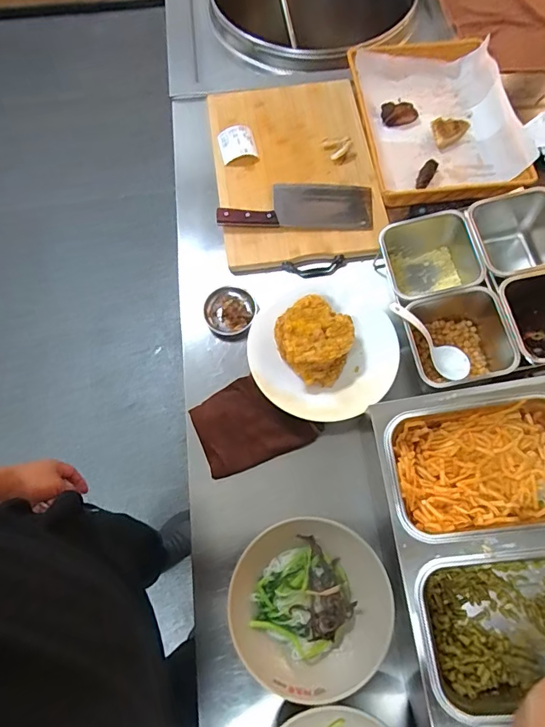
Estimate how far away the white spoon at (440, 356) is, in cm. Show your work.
Opposite edges: (391, 303), (466, 378)
Real size across the view ≈ 16.0 cm
Apparent size = √((466 − 391)² + (378 − 303)²) = 106 px
Focal length ≈ 460 px
Depth = focal length × real size / apparent size = 460 × 16.0 / 106 = 69.4 cm
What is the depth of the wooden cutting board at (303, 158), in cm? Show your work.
Opposite edges: (286, 86), (309, 259)
Real size across the view ≈ 32.8 cm
Apparent size = √((309 − 286)² + (259 − 86)²) = 175 px
Depth = focal length × real size / apparent size = 460 × 32.8 / 175 = 86.2 cm
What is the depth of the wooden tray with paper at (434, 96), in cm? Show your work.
Opposite edges: (367, 139), (531, 140)
Real size across the view ≈ 32.0 cm
Apparent size = √((531 − 367)² + (140 − 139)²) = 164 px
Depth = focal length × real size / apparent size = 460 × 32.0 / 164 = 89.8 cm
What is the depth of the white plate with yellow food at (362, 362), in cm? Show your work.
Opposite edges: (246, 353), (399, 353)
Real size across the view ≈ 24.1 cm
Apparent size = 399 − 246 = 153 px
Depth = focal length × real size / apparent size = 460 × 24.1 / 153 = 72.5 cm
